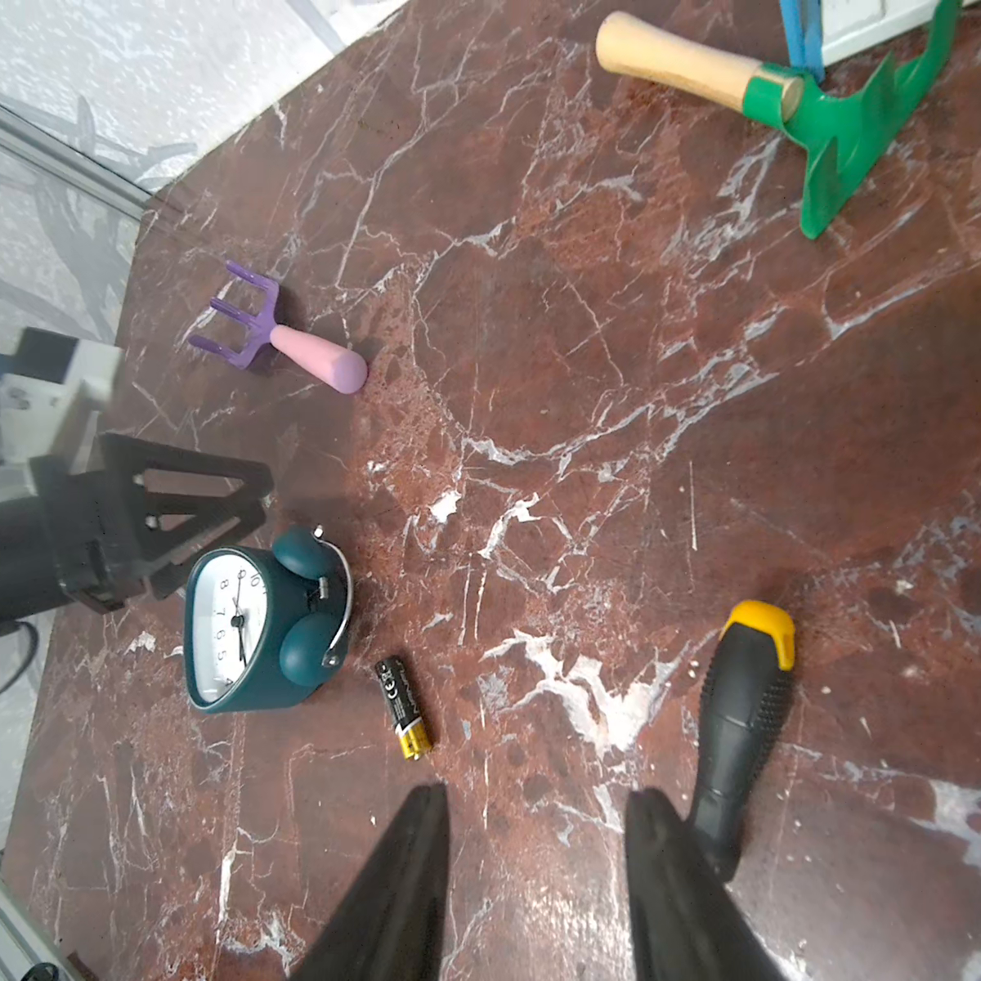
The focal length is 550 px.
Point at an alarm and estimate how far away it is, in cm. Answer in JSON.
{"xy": [269, 604], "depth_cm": 29.1}
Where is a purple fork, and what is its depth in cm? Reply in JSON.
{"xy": [258, 324], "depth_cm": 43.3}
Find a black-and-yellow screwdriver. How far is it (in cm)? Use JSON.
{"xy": [743, 706], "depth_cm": 18.0}
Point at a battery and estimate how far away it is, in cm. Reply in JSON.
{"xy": [389, 669], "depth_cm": 28.8}
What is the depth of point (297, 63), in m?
0.52
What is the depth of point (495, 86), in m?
0.34
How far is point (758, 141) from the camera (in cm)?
23.9
